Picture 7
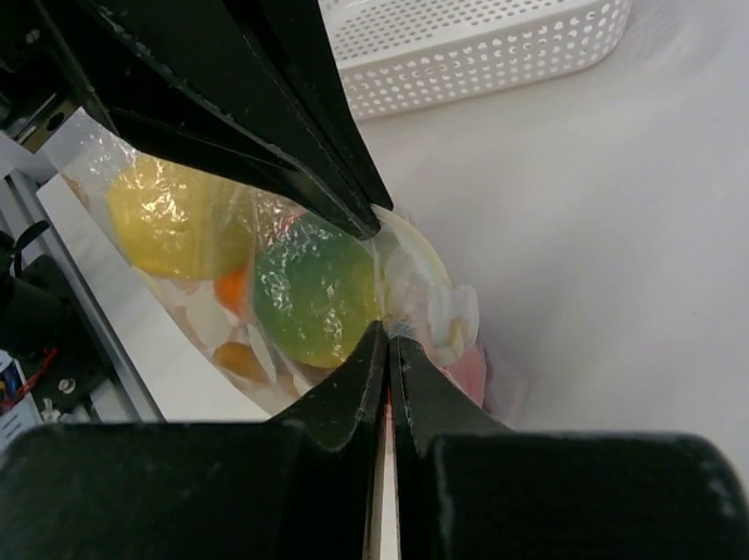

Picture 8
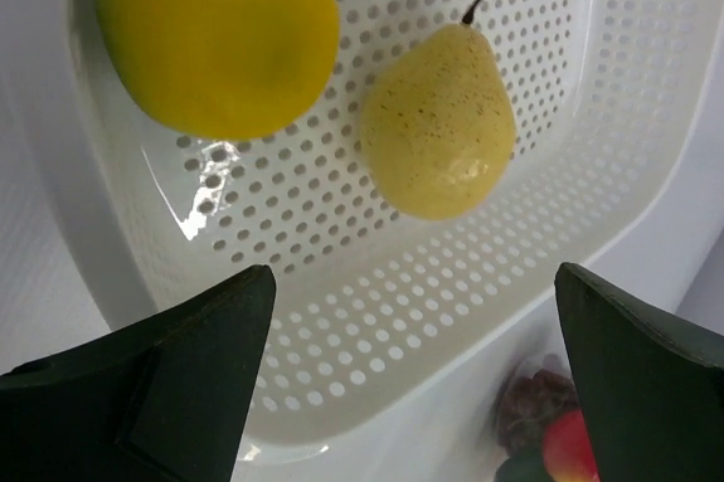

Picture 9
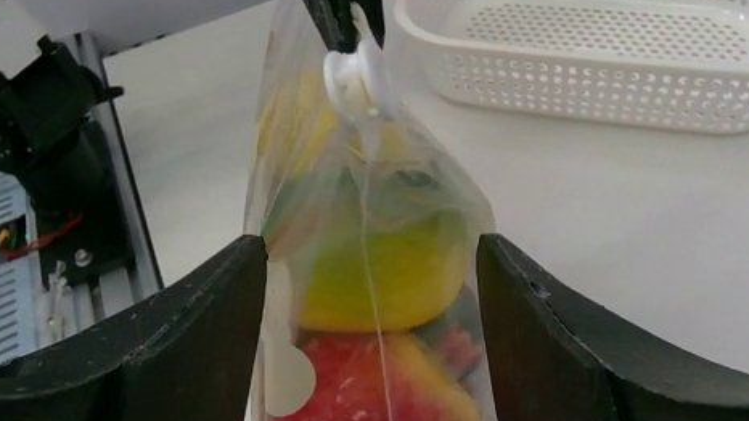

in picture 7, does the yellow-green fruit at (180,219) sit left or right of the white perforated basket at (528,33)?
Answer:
left
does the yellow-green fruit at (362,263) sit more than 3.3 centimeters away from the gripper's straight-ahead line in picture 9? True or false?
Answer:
false
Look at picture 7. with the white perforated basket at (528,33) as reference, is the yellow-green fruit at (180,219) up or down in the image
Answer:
down
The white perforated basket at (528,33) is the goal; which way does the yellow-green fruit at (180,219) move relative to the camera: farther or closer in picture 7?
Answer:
farther
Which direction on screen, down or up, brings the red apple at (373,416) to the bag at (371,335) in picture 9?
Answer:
up
